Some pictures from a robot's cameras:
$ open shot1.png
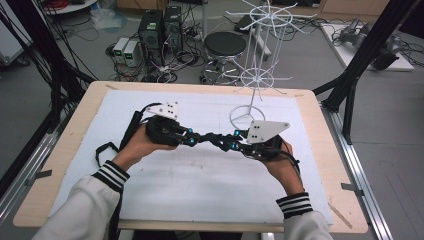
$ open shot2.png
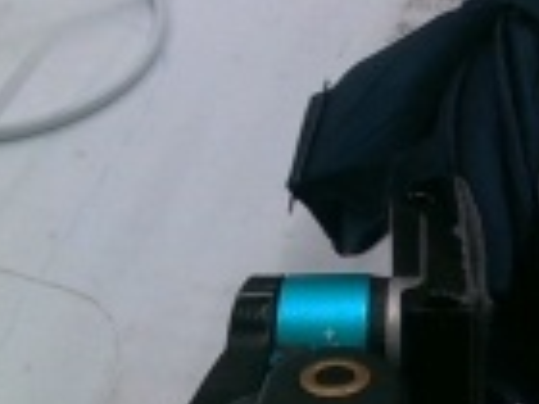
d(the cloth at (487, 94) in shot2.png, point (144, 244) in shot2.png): 0.211 m
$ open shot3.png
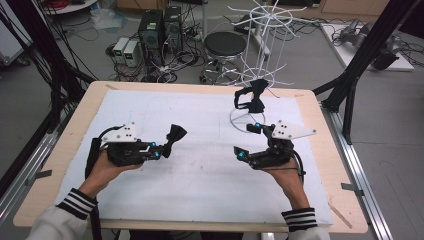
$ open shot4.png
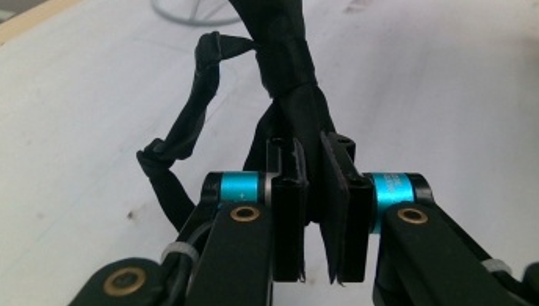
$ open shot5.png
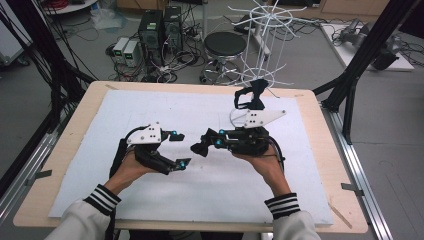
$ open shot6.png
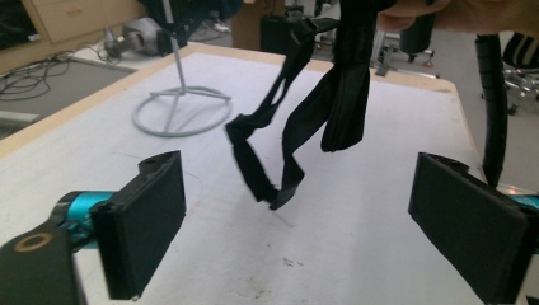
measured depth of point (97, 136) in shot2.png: 0.328 m
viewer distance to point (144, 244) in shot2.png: 0.295 m
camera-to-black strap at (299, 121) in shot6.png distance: 0.139 m
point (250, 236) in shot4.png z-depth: 0.062 m
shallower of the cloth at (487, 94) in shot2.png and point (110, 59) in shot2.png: the cloth at (487, 94) in shot2.png
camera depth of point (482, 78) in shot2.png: 0.098 m
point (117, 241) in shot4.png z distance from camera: 0.209 m
